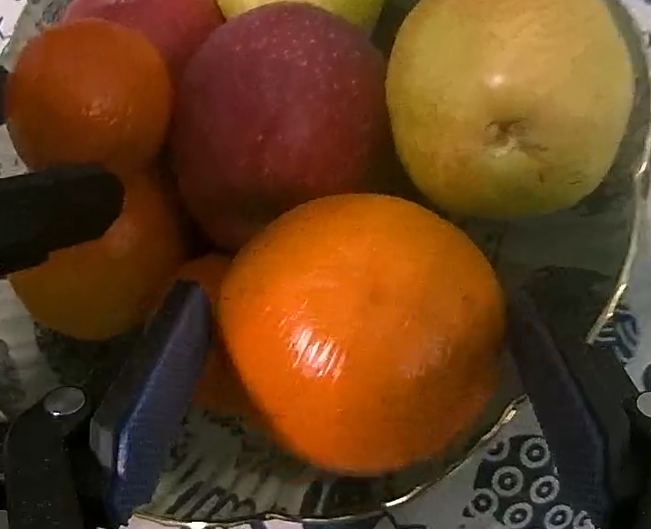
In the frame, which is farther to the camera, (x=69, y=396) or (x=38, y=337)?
(x=38, y=337)

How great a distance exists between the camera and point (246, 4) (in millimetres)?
169

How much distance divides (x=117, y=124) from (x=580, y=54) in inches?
4.40

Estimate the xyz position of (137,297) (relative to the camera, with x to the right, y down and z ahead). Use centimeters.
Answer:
(-5.6, 1.1, 16.4)

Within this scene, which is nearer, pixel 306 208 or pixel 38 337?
pixel 306 208

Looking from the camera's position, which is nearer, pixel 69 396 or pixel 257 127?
pixel 69 396

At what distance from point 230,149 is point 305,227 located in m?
0.038

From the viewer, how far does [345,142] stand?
5.41 inches

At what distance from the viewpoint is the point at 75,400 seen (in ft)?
0.269

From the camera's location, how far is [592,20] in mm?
105

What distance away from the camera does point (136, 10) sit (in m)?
0.167

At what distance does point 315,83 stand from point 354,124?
14mm

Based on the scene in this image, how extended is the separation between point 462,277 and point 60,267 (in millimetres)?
114

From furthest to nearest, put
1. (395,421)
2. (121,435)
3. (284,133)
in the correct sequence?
(284,133), (395,421), (121,435)

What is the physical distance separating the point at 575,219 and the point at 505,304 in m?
0.036

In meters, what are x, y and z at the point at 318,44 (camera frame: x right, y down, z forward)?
(-0.002, -0.056, 0.135)

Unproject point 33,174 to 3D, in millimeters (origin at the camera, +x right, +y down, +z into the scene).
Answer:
(-63, -17, 107)

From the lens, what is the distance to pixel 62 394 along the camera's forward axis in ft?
0.271

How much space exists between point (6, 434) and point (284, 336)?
53 mm

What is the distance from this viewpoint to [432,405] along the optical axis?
0.102 m

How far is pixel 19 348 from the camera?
0.637ft

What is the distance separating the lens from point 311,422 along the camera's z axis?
0.103 meters

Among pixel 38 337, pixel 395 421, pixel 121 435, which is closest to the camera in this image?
pixel 121 435
